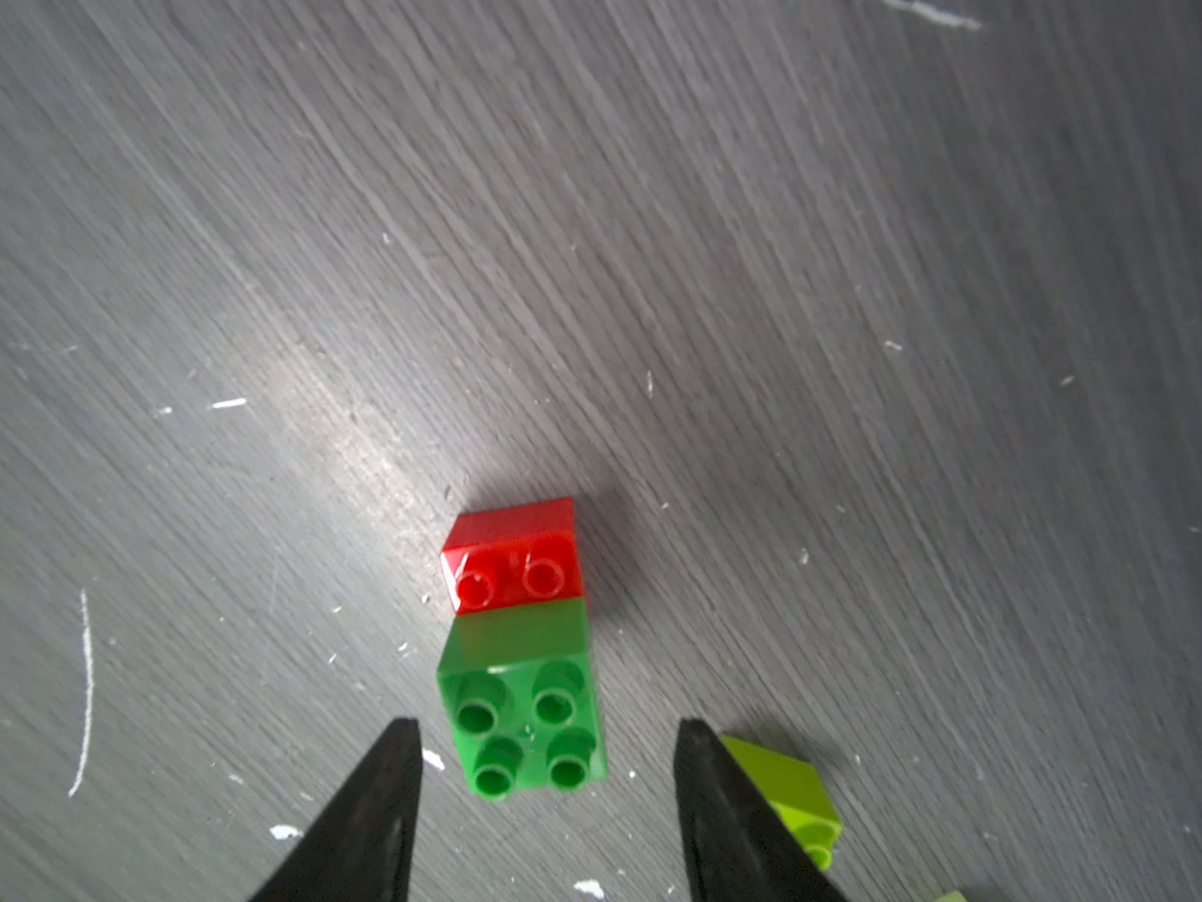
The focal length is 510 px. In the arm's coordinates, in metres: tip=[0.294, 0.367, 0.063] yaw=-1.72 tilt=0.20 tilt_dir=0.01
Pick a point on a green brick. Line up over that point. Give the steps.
Green brick: at (524, 719)
Where the gripper would land: (567, 711)
Gap right in the image ~ -0.010 m
Gap up in the image ~ -0.003 m
Image right, in the arm's axes = (cos(yaw), sin(yaw)) = (cos(-1.72), sin(-1.72)) = (-0.149, -0.989)
Image up, in the arm's axes = (-sin(yaw), cos(yaw)) = (0.989, -0.149)
Move = gap right * image right + gap up * image up = -0.010 * (-0.149, -0.989) + (-0.003) * (0.989, -0.149) = (-0.001, 0.010) m
Goal = tip + move = (0.294, 0.367) + (-0.001, 0.010) = (0.293, 0.377) m
Length of the move = sqrt((-0.001)**2 + 0.010**2) = 0.010 m
Lined up before moving (within 0.02 m)? 0.010 < 0.02, so yes
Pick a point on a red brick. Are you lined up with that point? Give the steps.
Red brick: at (513, 558)
Where the gripper would land: (567, 711)
Gap right in the image ~ -0.013 m
Gap up in the image ~ 0.022 m
Image right, in the arm's axes = (cos(yaw), sin(yaw)) = (cos(-1.72), sin(-1.72)) = (-0.149, -0.989)
Image up, in the arm's axes = (-sin(yaw), cos(yaw)) = (0.989, -0.149)
Move = gap right * image right + gap up * image up = -0.013 * (-0.149, -0.989) + 0.022 * (0.989, -0.149) = (0.024, 0.010) m
Goal = tip + move = (0.294, 0.367) + (0.024, 0.010) = (0.318, 0.377) m
Length of the move = sqrt(0.024**2 + 0.010**2) = 0.026 m
Lined up (within 0.02 m)? 0.026 >= 0.02, so no
